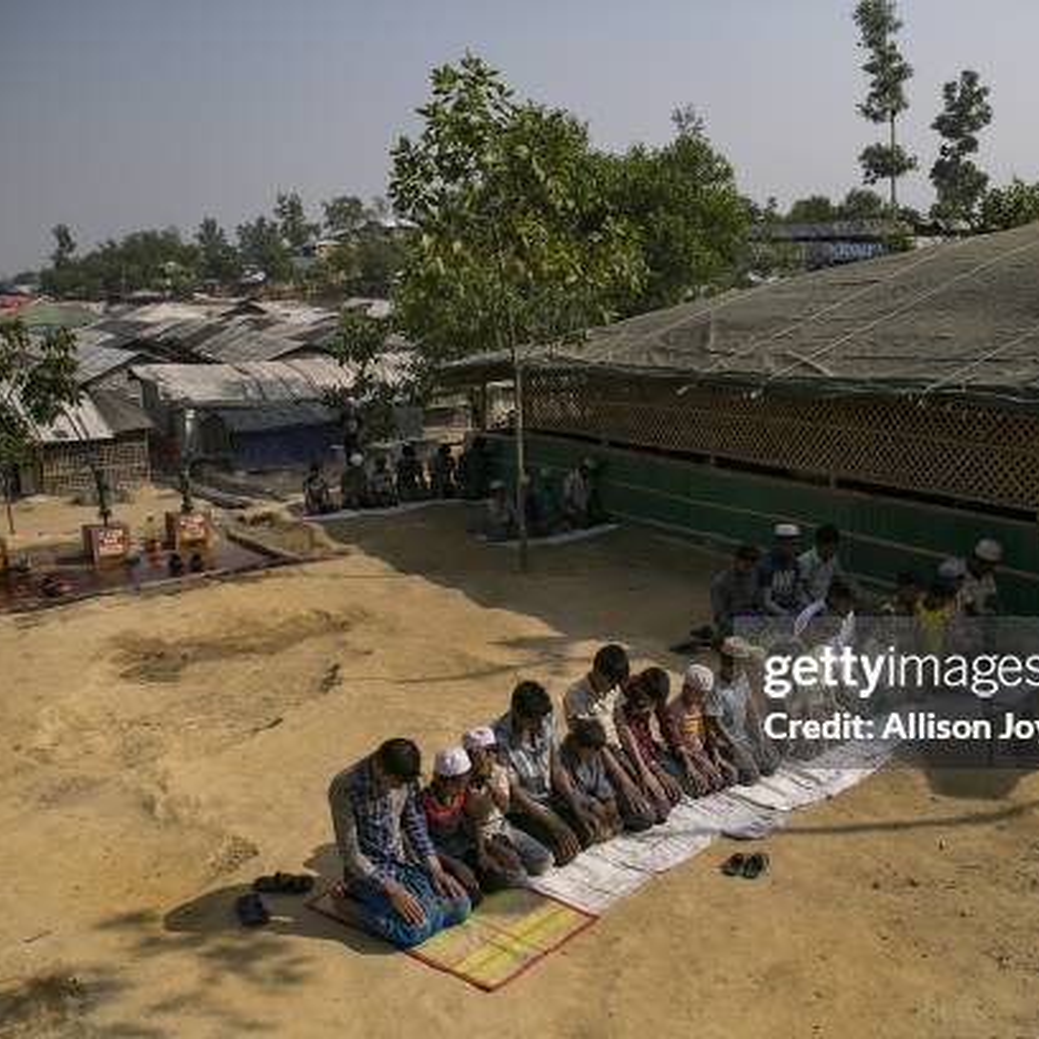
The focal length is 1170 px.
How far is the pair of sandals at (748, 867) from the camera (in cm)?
718.4
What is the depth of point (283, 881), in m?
7.04
